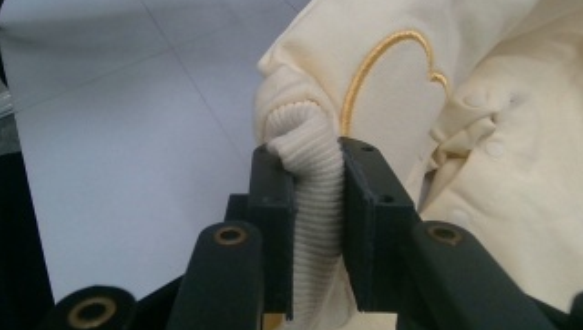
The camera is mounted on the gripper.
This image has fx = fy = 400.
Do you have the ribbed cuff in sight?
Yes.
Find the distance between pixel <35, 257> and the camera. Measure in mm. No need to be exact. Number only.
267
